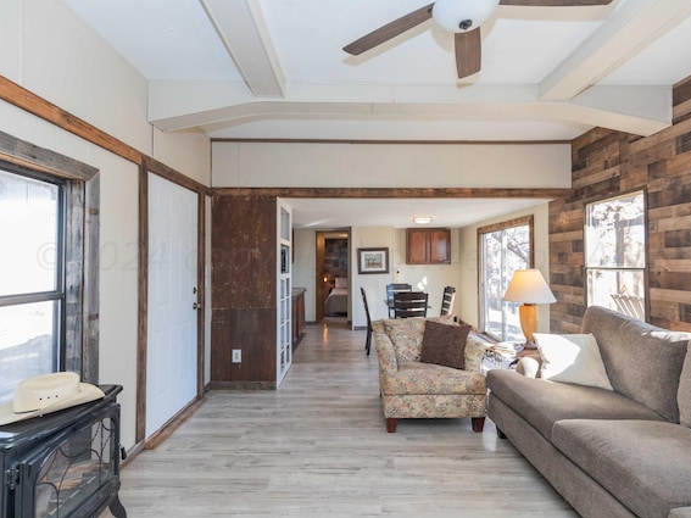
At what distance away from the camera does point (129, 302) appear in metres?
2.58

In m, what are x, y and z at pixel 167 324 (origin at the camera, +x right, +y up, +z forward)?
(-1.53, -0.57, 3.15)

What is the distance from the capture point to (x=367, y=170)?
13.3 ft

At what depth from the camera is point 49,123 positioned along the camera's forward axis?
1.87m

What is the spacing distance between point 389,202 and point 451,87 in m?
2.01

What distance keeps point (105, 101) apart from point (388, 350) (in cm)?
272

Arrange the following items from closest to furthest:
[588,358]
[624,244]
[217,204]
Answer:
[588,358] < [624,244] < [217,204]

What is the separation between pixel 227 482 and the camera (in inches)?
90.9

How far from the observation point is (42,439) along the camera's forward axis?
1.42 metres

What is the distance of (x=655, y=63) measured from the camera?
8.11ft

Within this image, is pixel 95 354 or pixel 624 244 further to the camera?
pixel 624 244

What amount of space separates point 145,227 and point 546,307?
14.2 ft

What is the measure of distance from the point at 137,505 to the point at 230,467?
56cm

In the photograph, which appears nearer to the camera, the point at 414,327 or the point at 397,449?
the point at 397,449

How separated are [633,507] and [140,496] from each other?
2.52m

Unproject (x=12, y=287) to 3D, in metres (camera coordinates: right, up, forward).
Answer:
(-1.60, -0.13, 1.77)

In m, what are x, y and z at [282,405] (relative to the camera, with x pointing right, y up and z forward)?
(-0.61, -1.41, 3.52)

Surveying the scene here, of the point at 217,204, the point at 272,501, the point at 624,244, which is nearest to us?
the point at 272,501

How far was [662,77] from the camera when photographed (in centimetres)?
265

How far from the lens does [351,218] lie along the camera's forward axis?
622 cm

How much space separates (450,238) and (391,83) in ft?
17.3

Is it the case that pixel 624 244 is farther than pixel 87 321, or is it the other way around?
pixel 624 244

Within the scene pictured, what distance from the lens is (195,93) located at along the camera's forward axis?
9.05 ft
